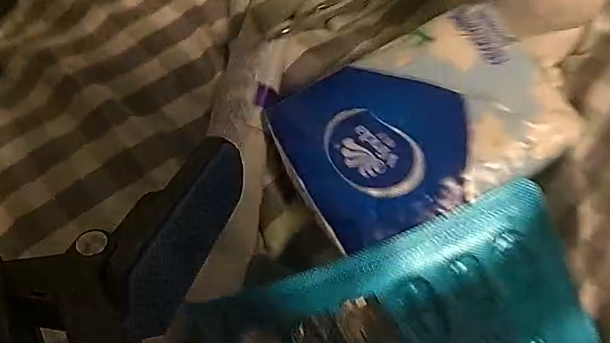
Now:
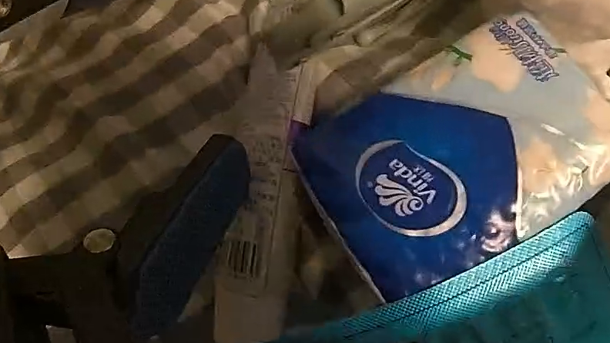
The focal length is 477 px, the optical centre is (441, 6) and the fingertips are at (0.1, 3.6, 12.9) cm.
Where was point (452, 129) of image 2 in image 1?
[413, 102]
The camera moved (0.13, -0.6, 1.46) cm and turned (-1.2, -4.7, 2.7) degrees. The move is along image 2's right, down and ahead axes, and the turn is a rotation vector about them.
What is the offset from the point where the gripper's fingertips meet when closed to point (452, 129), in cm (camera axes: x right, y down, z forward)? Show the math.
In image 1: (413, 102)
Lens distortion: small
With the camera's turn undone = (413, 102) rotated by (1.2, 4.7, -2.7) degrees = (456, 92)
Disparity in y = 92 - 129 = -37 px
Pixels from centre = 92 - 6 = 86 px
Depth = (focal length * move down - pixels from centre * move ahead) / disparity = (477 * (-0.6) - 86 * 1.46) / (-37) = (-286.2 - 125.56) / (-37) = -411.76 / (-37) = 11.1 cm
Right of the camera = (x - centre x) * depth / focal length = (452 - 441) * 11.1 / 477 = 0.3 cm
Down from the camera = (y - centre y) * depth / focal length = (129 - 6) * 11.1 / 477 = 2.9 cm
Offset = (right, down, depth) - fingertips = (0.3, 2.9, 11.1) - (0.1, 3.6, 12.9) = (0.2, -0.7, -1.8) cm
Between the fingers? maybe
